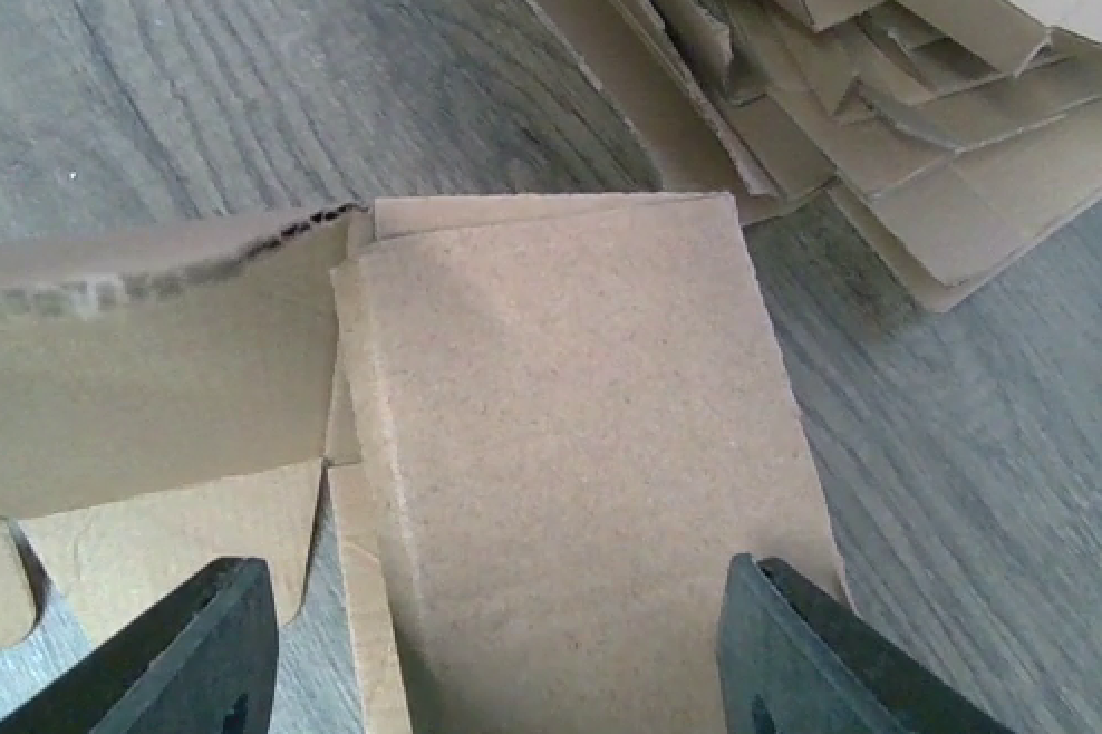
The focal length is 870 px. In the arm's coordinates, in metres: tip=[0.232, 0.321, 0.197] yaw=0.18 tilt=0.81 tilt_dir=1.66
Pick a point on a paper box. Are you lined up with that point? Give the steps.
Paper box: pixel (556, 416)
Where the gripper would land if lowered straight down: (498, 608)
Error right in the image ≈ 0.007 m
Error up in the image ≈ 0.021 m
Image right, in the arm's axes = (cos(yaw), sin(yaw)) = (cos(0.18), sin(0.18)) = (0.984, 0.179)
Image up, in the arm's axes = (-sin(yaw), cos(yaw)) = (-0.179, 0.984)
Move = error right × image right + error up × image up = 0.007 × (0.984, 0.179) + 0.021 × (-0.179, 0.984) = (0.003, 0.022) m
Target = tip + move = (0.232, 0.321) + (0.003, 0.022) = (0.235, 0.343) m
Distance to move = √(0.003² + 0.022²) = 0.022 m
Lined up (within 0.02 m)? 0.022 ≥ 0.02, so no
